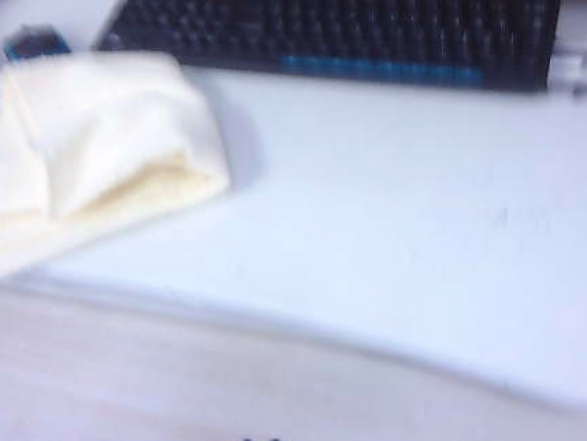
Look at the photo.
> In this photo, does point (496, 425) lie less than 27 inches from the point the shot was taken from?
Yep
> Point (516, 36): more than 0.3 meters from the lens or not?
Yep
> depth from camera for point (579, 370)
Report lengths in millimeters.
About 346 millimeters
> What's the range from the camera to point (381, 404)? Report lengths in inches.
About 16.1 inches
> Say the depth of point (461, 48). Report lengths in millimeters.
About 550 millimeters
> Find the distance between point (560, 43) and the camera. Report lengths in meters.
About 0.569 meters
